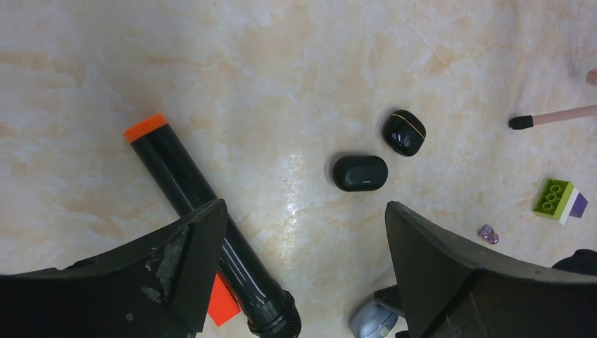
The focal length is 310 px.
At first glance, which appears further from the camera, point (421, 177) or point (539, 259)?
point (539, 259)

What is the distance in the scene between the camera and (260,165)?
0.298 meters

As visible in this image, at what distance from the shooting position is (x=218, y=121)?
0.905 feet

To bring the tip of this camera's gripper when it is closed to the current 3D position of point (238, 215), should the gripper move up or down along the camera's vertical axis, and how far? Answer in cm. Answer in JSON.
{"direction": "down", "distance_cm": 2.6}

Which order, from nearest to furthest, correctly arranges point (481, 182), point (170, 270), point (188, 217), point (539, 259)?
point (170, 270), point (188, 217), point (481, 182), point (539, 259)

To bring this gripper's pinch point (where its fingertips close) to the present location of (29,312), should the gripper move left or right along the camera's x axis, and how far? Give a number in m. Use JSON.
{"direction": "left", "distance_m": 0.044}

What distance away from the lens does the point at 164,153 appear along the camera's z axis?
9.14 inches

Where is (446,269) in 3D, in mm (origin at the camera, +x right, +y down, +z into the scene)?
(39, 27, 82)

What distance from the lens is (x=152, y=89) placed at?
0.250m

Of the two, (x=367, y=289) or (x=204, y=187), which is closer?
(x=204, y=187)

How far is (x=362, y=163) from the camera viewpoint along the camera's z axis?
0.322 metres

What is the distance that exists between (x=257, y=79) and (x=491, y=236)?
0.406 metres

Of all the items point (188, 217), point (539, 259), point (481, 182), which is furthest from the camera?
point (539, 259)

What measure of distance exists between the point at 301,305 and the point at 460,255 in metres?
0.293

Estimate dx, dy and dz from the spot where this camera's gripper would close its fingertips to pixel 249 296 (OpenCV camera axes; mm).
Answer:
(-48, 94, 121)

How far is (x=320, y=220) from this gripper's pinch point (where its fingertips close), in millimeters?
190

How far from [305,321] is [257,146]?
20.7 centimetres

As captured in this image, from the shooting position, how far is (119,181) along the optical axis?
9.81 inches

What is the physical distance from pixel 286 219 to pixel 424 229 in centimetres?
22.5

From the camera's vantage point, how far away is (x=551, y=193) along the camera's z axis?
0.495 metres

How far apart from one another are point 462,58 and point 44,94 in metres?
0.440

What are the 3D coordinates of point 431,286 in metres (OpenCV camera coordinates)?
(0.039, 0.036, 0.093)

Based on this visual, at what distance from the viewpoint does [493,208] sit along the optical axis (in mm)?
460

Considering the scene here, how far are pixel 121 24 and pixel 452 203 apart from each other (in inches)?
16.76

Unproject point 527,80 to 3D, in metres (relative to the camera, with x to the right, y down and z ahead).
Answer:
(0.338, -0.133, 0.453)

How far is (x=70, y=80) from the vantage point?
8.93 inches

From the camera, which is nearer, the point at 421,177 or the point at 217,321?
the point at 217,321
